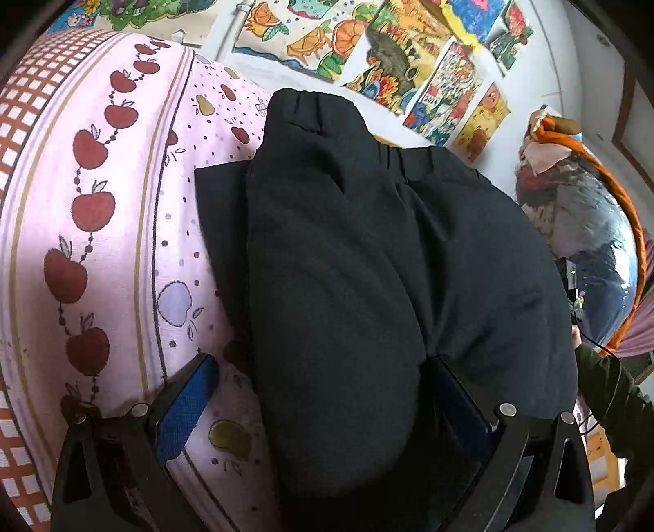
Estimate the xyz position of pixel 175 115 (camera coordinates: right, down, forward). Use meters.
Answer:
(-0.078, -0.089, 0.093)

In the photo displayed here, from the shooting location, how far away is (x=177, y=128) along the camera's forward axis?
94mm

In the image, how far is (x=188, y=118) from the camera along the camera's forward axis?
0.10 m

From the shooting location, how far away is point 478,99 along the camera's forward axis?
0.62 m

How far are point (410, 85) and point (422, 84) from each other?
0.164 feet

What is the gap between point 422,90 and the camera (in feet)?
1.77

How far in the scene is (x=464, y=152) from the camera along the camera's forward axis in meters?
0.84

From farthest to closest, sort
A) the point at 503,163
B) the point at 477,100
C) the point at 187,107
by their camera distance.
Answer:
1. the point at 503,163
2. the point at 477,100
3. the point at 187,107

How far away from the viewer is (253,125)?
0.555 ft

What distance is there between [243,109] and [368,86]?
1.693ft

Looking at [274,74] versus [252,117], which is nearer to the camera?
[252,117]

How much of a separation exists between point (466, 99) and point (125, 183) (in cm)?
101.3

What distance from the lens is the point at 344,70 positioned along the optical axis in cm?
43.0

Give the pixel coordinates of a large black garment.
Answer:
[368, 245]

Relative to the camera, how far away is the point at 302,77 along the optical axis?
41.2 centimetres

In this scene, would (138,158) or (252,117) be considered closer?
(138,158)

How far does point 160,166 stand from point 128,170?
0.060 ft

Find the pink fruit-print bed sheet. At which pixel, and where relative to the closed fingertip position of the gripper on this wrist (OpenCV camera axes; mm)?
(122,204), offset (-68, -62, -68)

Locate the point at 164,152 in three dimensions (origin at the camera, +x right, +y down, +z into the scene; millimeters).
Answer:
(-70, -58, 84)
